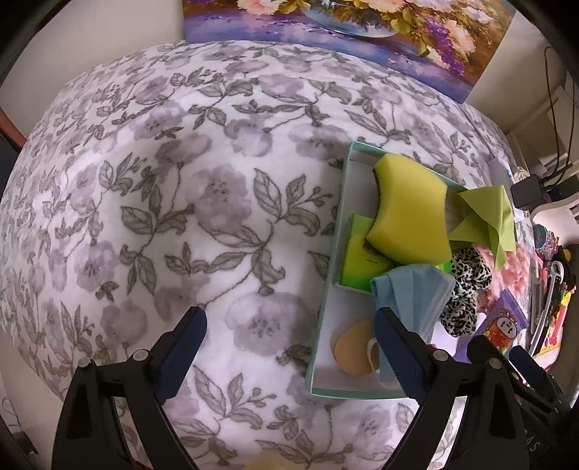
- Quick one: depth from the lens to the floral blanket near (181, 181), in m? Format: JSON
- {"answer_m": 0.206}
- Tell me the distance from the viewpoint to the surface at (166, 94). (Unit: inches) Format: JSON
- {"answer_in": 9.2}
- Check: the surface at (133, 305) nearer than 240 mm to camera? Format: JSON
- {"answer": true}
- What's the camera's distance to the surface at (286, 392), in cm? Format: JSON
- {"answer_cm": 17.1}
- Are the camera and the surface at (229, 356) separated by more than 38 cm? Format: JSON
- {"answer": false}
